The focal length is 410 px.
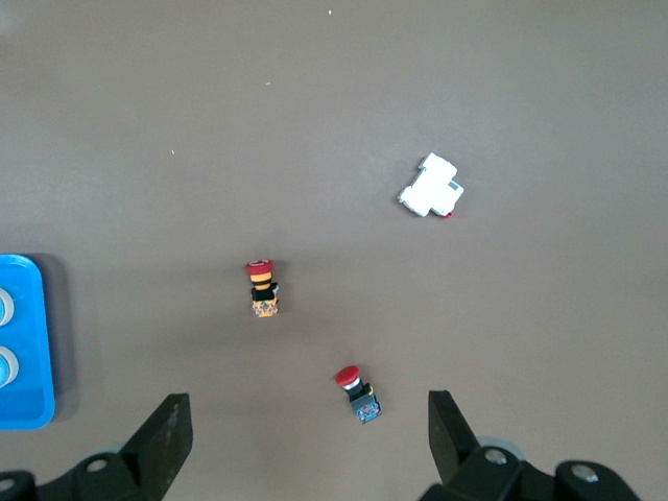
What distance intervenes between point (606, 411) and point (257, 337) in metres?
0.543

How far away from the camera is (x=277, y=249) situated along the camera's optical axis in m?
0.591

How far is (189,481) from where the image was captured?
0.637m

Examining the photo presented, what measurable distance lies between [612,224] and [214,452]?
689 mm

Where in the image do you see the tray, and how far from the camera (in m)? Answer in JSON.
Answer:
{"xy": [26, 412], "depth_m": 0.612}

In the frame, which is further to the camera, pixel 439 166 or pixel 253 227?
pixel 253 227

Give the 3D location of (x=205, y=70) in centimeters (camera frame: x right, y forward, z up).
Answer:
(-18.4, 56.2, 25.5)

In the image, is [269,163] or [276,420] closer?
[269,163]

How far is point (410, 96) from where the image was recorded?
561mm

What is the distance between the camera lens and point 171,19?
55.5 cm

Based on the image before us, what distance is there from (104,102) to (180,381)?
0.424m

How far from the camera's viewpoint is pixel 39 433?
2.075 feet

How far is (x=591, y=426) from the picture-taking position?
613 mm

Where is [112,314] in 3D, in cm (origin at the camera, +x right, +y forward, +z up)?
(-33.9, 60.7, -9.5)

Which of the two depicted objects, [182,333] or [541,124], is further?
[182,333]

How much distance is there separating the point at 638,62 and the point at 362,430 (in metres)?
0.656

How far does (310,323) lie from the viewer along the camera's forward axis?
1.977 feet

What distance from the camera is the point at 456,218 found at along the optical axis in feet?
1.901
